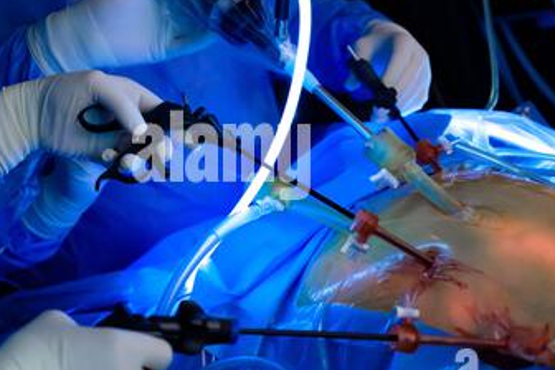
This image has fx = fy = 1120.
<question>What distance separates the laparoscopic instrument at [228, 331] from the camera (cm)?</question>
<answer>84.6 cm</answer>
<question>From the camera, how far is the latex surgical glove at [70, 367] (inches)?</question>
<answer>33.8 in</answer>
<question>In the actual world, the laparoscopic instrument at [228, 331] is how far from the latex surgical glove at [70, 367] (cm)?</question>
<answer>12.5 cm</answer>
